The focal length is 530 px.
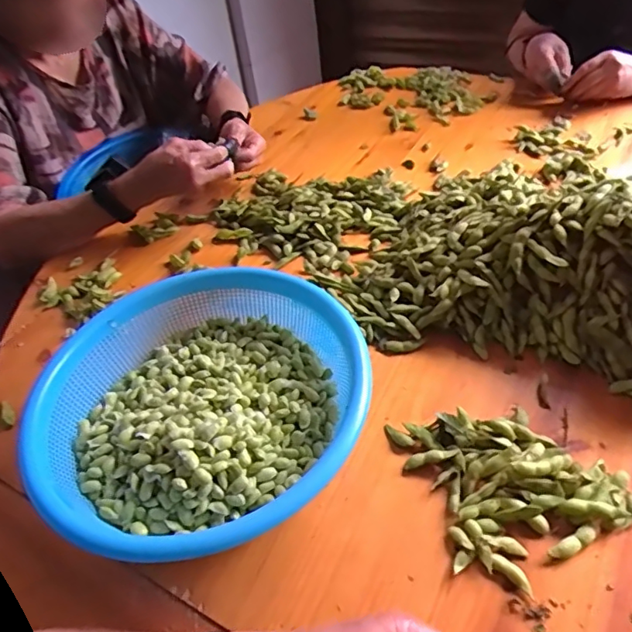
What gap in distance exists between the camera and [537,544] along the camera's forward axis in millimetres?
415

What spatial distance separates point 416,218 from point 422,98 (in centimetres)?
43.0

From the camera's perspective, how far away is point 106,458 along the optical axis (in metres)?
0.447

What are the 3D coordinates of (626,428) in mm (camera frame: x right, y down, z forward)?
(280, 101, 478)

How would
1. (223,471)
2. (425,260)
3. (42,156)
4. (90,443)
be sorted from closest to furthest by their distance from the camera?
(223,471), (90,443), (425,260), (42,156)

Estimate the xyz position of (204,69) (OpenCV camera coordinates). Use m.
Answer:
(-0.210, -0.467, 1.005)

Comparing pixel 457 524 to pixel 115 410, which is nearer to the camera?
pixel 457 524

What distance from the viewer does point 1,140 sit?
76.4cm

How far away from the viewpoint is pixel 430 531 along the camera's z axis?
432mm

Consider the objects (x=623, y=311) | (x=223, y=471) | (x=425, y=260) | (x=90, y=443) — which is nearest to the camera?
(x=223, y=471)

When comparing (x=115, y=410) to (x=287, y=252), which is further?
(x=287, y=252)

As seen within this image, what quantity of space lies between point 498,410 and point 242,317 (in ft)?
0.895

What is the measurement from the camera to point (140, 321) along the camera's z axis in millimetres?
535

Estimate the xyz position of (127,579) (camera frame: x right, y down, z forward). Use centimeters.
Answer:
(-15.6, 21.8, 43.9)

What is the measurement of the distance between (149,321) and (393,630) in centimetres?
35.7

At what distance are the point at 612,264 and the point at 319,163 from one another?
48.4 centimetres

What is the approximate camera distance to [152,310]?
1.769 feet

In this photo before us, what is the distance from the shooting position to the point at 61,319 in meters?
0.666

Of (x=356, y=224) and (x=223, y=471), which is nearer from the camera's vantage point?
(x=223, y=471)

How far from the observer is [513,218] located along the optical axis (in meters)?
0.565

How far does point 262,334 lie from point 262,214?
0.273m

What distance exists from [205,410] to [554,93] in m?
0.889

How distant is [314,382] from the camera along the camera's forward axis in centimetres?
49.4
